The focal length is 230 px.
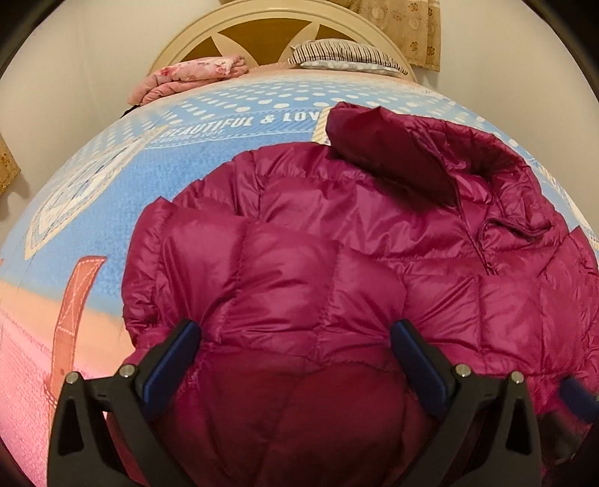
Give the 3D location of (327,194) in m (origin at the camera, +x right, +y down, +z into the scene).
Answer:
(0.020, -0.033, 0.124)

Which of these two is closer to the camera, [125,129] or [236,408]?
[236,408]

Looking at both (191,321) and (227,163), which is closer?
(191,321)

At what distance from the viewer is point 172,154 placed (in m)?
0.241

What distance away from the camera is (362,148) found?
5.01 inches

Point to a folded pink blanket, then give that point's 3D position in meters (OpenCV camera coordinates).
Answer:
[191,76], at (-0.408, -0.721, 0.651)

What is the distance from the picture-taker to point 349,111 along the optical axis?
0.125m

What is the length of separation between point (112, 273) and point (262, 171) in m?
0.129

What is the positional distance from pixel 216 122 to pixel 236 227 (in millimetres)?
304

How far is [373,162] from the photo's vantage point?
129 millimetres

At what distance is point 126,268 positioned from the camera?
9.4cm

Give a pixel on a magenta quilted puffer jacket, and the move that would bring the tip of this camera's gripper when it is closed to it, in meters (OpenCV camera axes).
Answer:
(337, 255), offset (0.020, -0.034, -0.032)

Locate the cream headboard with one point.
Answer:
(261, 22)

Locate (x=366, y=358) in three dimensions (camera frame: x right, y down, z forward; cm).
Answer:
(3.0, 4.2, 8.2)

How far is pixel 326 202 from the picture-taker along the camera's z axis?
0.395ft

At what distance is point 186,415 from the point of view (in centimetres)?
6.1

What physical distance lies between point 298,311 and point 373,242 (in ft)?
0.173

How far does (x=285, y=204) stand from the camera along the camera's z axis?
12.0 cm

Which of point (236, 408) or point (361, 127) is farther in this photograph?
point (361, 127)

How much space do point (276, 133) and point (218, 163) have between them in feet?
0.307

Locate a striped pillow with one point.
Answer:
[344,54]
